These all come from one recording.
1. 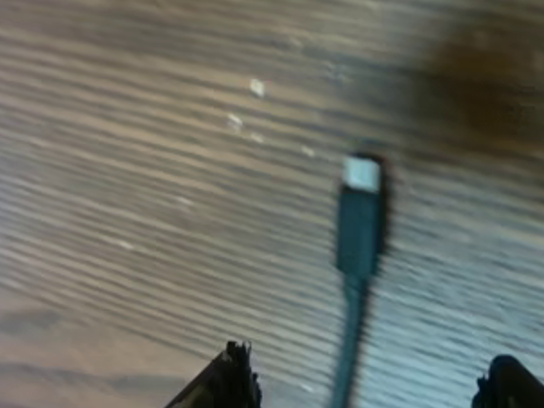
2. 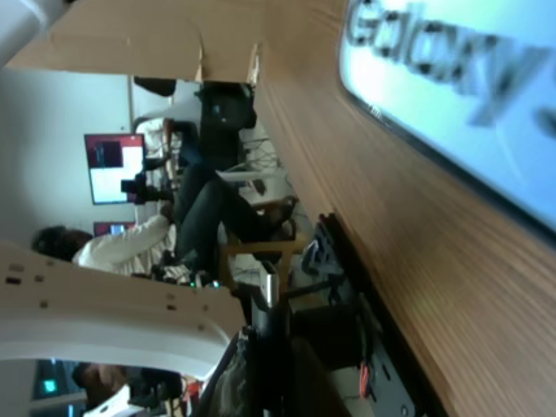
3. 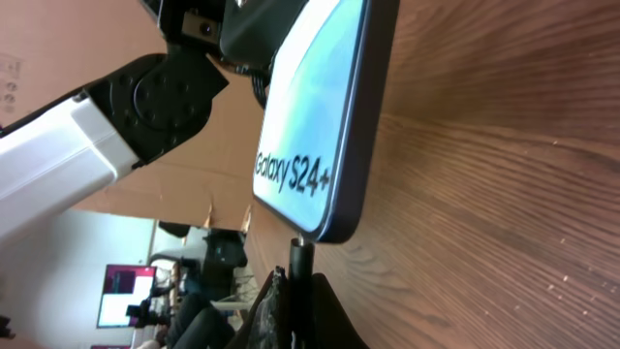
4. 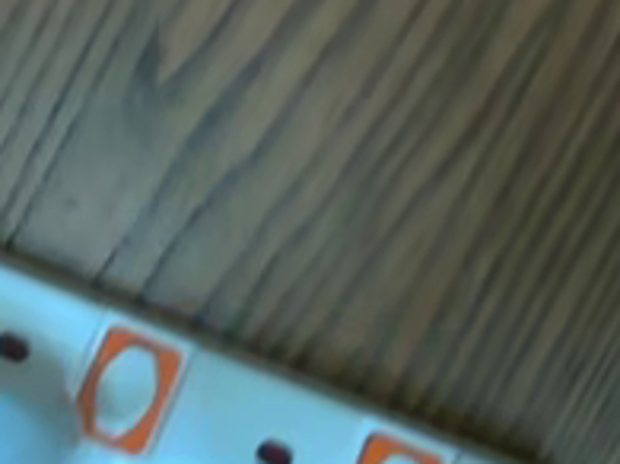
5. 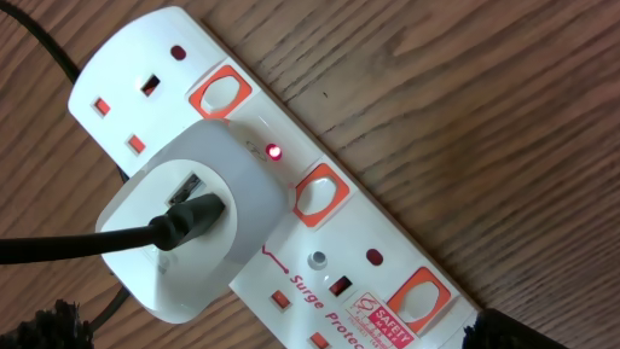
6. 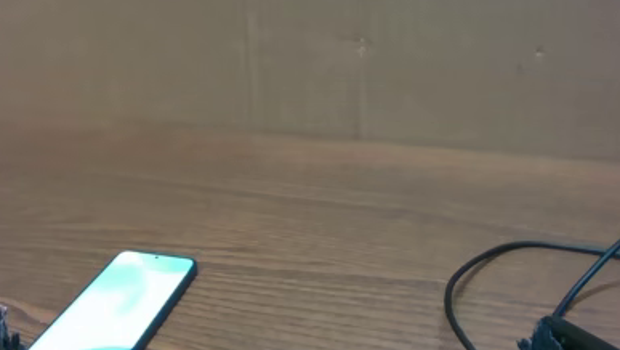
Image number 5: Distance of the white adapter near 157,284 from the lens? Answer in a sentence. The estimated depth of the white adapter near 157,284 from the camera is 12.3cm.
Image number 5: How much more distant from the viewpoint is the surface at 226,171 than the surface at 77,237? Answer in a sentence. Relative to the surface at 77,237, the surface at 226,171 is further back by 4.0cm.
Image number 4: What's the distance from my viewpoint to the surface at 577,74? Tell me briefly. The camera depth at the surface at 577,74 is 21.4cm.
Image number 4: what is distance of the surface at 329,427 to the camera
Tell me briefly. The surface at 329,427 sits 19.5cm from the camera.
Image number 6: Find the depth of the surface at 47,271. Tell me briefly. The surface at 47,271 appears at a camera distance of 43.8cm.
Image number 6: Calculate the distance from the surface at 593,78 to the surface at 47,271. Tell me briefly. Straight-line distance, the surface at 593,78 to the surface at 47,271: 55.8cm.
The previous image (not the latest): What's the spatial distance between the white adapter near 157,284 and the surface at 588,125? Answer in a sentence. As the crow flies, the white adapter near 157,284 to the surface at 588,125 is 16.6cm.
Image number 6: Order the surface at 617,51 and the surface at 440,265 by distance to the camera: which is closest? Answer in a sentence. Of the surface at 617,51 and the surface at 440,265, the shallower in depth is the surface at 440,265.
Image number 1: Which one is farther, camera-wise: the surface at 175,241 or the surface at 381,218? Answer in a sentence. From the camera's viewpoint, the farther of the surface at 175,241 and the surface at 381,218 is the surface at 175,241.
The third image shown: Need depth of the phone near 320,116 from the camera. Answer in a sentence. Looking through the camera, the phone near 320,116 is about 7.6cm away.
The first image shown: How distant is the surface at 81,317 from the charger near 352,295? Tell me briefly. Straight-line distance, the charger near 352,295 to the surface at 81,317: 8.7cm.
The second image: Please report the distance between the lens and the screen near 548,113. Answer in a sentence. Along the camera's viewing axis, the screen near 548,113 is 24.5cm out.
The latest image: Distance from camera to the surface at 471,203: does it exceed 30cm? Yep.
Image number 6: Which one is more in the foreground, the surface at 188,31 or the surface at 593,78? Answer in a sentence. Out of the surface at 188,31 and the surface at 593,78, closest to the camera is the surface at 593,78.
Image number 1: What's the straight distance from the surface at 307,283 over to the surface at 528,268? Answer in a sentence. The vector from the surface at 307,283 to the surface at 528,268 has a length of 5.5cm.
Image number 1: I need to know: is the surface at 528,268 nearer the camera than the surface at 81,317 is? Yep.
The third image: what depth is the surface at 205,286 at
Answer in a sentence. The image puts the surface at 205,286 at a depth of 314.5cm.
